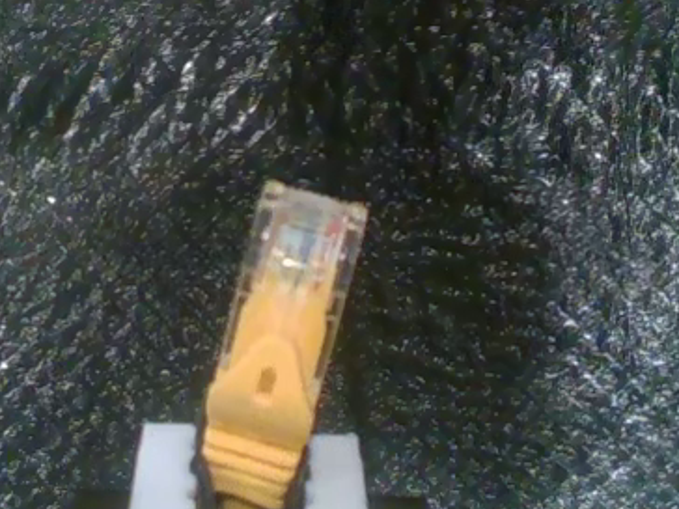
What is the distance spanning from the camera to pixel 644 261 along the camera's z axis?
1.263 feet

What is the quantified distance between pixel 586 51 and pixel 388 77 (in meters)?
0.064

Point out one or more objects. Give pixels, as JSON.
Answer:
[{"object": "plug", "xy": [291, 269]}]

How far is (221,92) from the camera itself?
0.391 m

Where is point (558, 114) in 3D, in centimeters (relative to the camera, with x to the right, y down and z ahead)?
(7.1, -4.6, 37.5)

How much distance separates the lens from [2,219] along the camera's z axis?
1.330ft

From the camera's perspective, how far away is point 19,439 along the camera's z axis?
40.7cm

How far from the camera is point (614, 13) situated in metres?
0.364

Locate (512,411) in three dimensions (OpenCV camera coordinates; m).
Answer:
(0.058, 0.053, 0.391)

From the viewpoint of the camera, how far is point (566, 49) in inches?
14.52

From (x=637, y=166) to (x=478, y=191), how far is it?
5.1 cm

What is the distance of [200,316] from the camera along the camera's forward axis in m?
0.398

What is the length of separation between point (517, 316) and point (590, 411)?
39 millimetres

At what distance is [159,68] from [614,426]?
196mm

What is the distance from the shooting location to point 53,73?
15.70 inches
